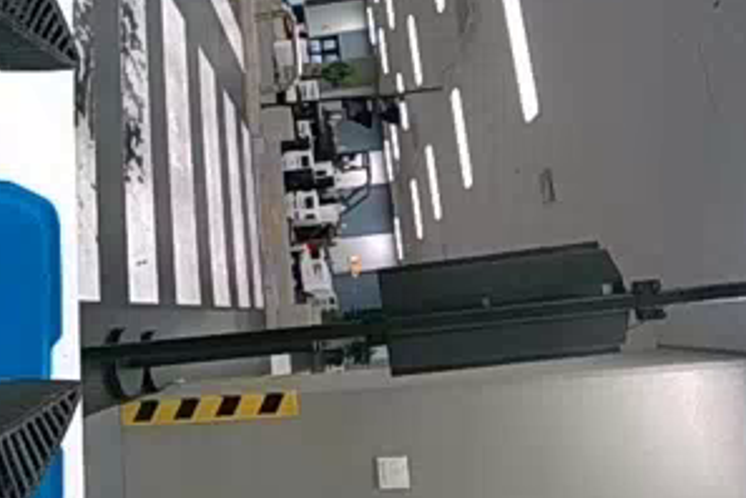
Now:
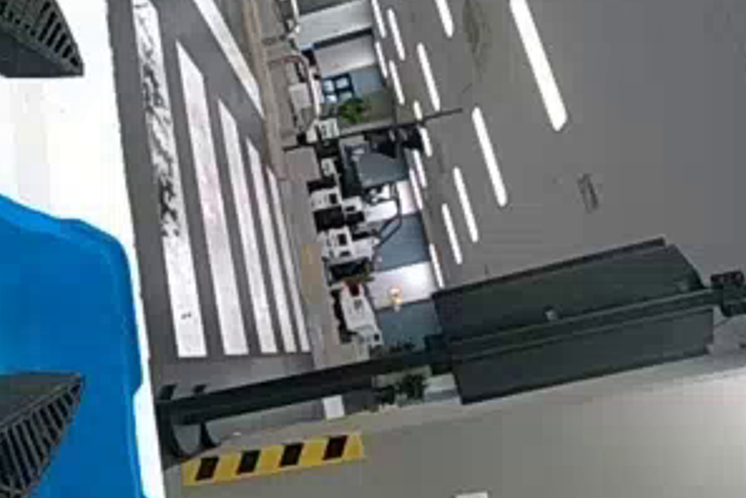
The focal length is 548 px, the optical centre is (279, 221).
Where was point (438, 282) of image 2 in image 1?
[398, 255]
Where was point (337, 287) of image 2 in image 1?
[298, 249]
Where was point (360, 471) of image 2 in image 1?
[291, 426]
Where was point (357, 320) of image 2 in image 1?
[314, 283]
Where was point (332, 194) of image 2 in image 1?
[305, 157]
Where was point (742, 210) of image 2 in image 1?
[680, 221]
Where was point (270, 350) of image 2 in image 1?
[223, 304]
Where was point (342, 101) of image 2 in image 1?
[327, 64]
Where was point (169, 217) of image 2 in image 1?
[134, 163]
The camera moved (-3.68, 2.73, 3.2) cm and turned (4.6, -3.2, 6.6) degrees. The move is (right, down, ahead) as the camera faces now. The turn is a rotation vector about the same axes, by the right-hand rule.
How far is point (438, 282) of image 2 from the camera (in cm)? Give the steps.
Same point in image 1: (398, 255)
Lens distortion: small
Corrected for the turn = (398, 255) rotated by (-4.6, 3.2, -6.6) degrees = (437, 284)
Shift in y = 284 - 282 = 2 px, too small to triangulate
Depth ≈ 1106.5 cm
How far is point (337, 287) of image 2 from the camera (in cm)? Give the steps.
Same point in image 1: (298, 249)
Lens distortion: small
Corrected for the turn = (298, 249) rotated by (-4.6, 3.2, -6.6) degrees = (335, 289)
Shift in x = 335 - 337 = -2 px, too small to triangulate
Depth ≈ 951.5 cm
